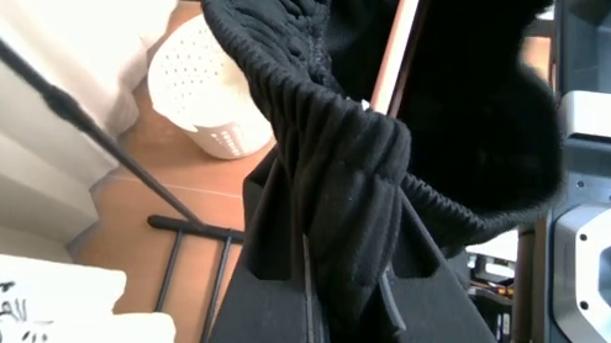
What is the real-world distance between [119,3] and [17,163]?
24.62 inches

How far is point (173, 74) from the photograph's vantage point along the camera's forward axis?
4.420ft

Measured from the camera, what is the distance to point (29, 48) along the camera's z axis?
3.242 feet

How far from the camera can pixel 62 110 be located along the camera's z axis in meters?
0.546

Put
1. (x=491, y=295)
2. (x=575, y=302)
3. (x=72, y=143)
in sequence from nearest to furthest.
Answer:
(x=575, y=302), (x=491, y=295), (x=72, y=143)

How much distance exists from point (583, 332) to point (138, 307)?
4.002 ft

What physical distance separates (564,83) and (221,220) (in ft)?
3.609

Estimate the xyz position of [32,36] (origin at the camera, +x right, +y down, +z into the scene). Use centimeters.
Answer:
(-69.1, -34.3, 99.6)

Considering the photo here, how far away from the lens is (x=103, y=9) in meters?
1.241

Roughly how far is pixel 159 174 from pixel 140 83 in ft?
1.338

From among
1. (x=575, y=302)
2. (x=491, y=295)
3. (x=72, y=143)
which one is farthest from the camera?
(x=72, y=143)

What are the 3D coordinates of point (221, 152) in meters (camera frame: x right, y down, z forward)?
(-0.280, -0.065, 1.336)

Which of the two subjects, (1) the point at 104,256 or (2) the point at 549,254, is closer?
(2) the point at 549,254

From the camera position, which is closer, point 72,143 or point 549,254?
point 549,254

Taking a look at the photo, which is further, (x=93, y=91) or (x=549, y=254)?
(x=93, y=91)

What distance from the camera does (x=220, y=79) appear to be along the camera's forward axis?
1.545 metres

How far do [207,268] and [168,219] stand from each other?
0.217 m

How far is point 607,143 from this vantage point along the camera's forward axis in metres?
0.409

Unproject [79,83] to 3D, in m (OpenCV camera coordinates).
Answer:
(-0.680, -0.266, 1.189)

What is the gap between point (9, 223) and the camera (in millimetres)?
1044

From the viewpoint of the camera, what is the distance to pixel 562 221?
15.53 inches

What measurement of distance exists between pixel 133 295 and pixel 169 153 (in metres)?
0.504

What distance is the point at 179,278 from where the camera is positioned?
1291mm
